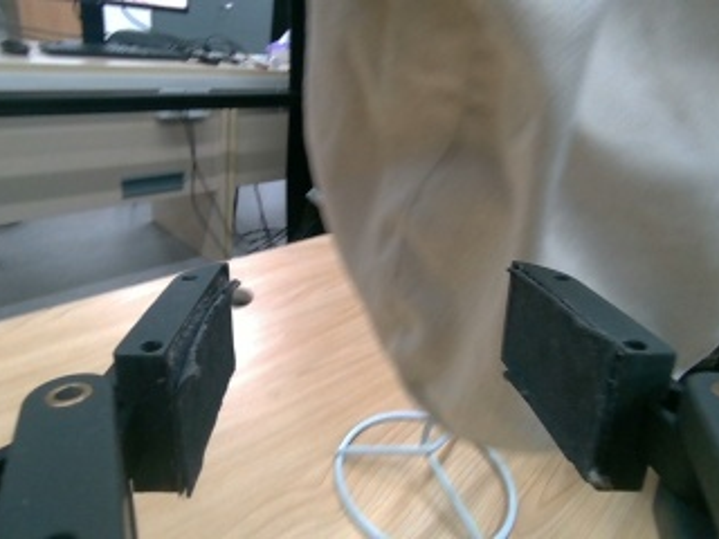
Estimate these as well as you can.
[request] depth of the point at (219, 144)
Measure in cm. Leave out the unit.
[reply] 178.7
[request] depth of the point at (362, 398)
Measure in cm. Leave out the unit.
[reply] 45.2
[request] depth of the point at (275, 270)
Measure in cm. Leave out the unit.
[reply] 64.8
